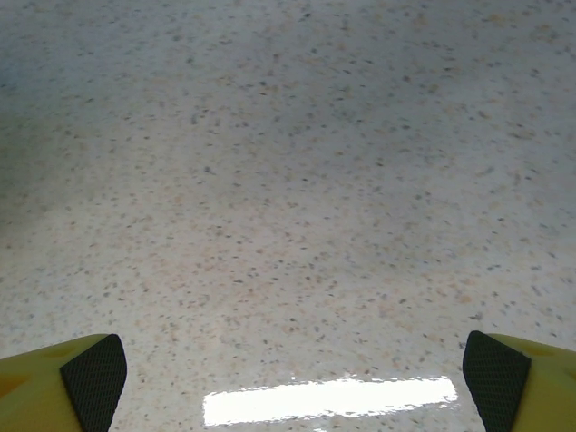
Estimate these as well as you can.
the surface at [429, 172] depth value ... 0.18 metres
the surface at [190, 95] depth value ... 0.22 metres
the surface at [292, 239] depth value ... 0.20 metres
the surface at [538, 48] depth value ... 0.16 metres
the surface at [276, 130] depth value ... 0.20 metres
the surface at [101, 279] depth value ... 0.24 metres
